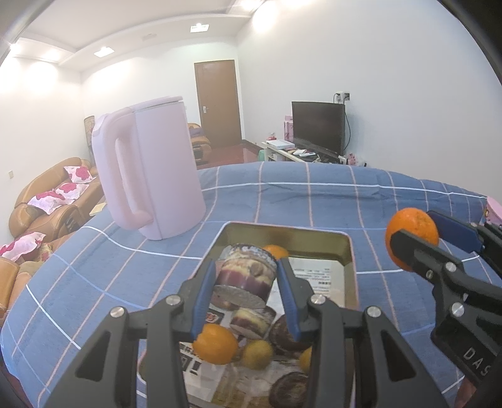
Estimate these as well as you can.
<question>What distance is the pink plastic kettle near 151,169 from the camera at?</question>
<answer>I'd estimate 0.23 m.</answer>
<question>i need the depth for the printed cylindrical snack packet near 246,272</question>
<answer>Approximately 0.10 m.</answer>
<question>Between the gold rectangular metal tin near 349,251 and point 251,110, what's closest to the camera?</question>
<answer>the gold rectangular metal tin near 349,251</answer>
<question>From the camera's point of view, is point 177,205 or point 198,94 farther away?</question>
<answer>The more distant is point 198,94.</answer>
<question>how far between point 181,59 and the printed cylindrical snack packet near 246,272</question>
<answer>That's roughly 4.44 m.</answer>
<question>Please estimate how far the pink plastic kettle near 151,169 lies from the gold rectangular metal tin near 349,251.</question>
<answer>0.26 m</answer>
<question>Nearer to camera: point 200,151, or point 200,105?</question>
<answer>It looks like point 200,151 is nearer.</answer>
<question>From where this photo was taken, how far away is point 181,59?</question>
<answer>About 2.82 m from the camera.</answer>
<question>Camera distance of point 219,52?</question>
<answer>2.97 m.</answer>
